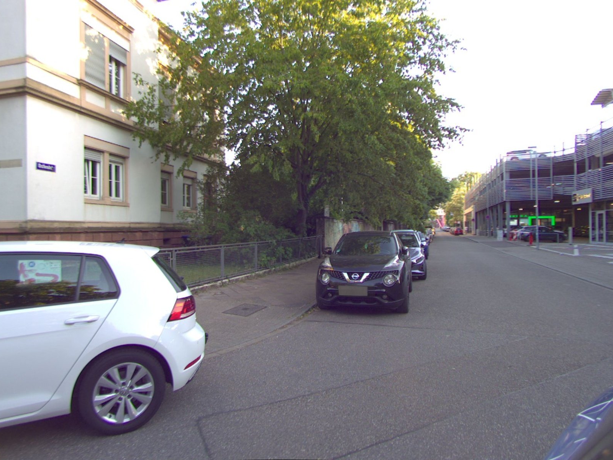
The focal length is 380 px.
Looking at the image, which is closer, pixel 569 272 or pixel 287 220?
pixel 569 272

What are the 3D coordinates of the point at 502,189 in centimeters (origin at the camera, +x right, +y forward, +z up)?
(2300, 4606, 457)

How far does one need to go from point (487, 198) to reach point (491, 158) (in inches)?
287

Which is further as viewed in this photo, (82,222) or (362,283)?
(82,222)

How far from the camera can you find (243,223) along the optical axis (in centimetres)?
1238

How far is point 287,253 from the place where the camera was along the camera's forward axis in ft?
47.8

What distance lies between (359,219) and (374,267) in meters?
22.0

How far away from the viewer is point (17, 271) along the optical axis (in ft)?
11.0

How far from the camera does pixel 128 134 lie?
42.8 ft

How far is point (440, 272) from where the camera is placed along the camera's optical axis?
1302 cm

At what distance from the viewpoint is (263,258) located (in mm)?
12522

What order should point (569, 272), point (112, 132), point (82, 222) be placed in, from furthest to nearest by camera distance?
point (569, 272), point (112, 132), point (82, 222)

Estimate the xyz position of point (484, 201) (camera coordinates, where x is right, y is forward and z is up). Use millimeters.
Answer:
(29751, 65674, 4564)

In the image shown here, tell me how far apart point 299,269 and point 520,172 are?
48590 mm

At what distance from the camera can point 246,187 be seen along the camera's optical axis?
1622 cm

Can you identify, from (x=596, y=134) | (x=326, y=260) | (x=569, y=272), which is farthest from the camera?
(x=596, y=134)

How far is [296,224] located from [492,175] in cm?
4760

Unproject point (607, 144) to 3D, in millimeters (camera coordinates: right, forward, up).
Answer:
(22491, 29769, 6179)

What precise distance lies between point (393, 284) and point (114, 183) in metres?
10.4

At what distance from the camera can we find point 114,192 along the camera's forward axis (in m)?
12.8

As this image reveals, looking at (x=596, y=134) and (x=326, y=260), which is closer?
(x=326, y=260)

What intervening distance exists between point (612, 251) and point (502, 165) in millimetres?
26112

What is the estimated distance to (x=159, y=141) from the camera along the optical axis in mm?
12849
